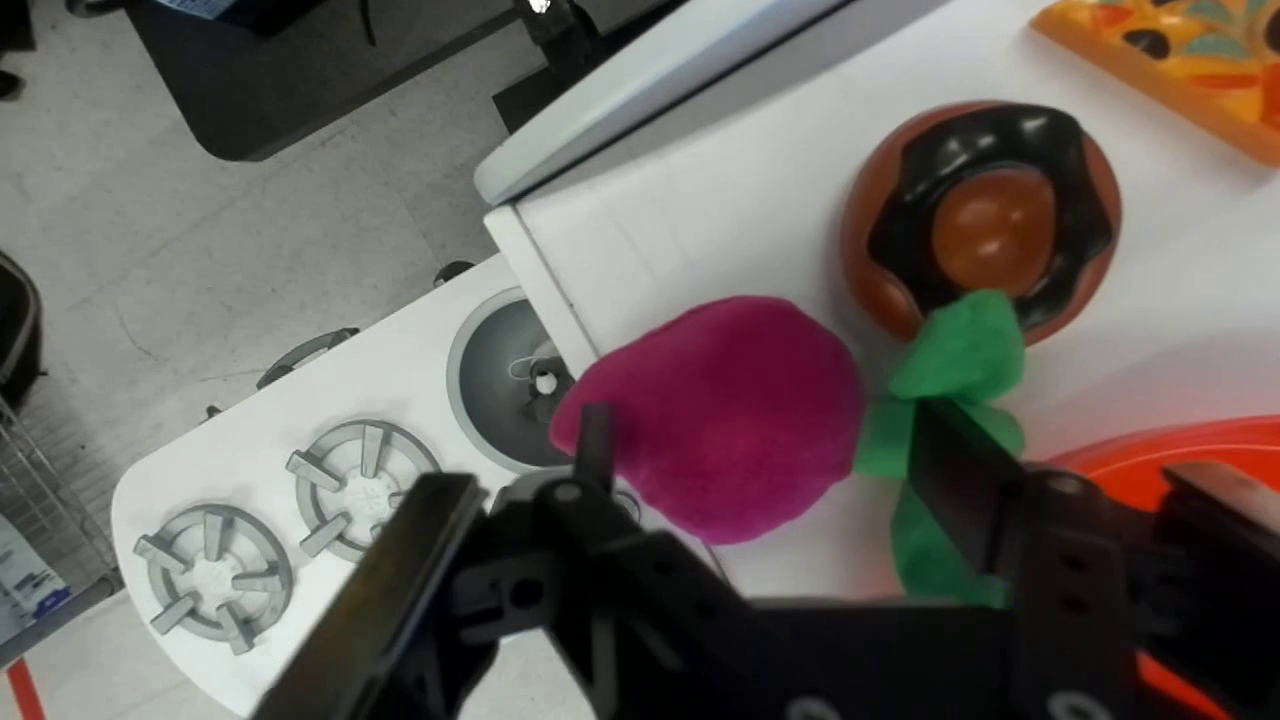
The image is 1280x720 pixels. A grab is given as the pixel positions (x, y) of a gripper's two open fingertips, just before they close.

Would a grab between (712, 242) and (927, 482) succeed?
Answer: Yes

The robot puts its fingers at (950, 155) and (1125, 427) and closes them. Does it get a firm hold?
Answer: No

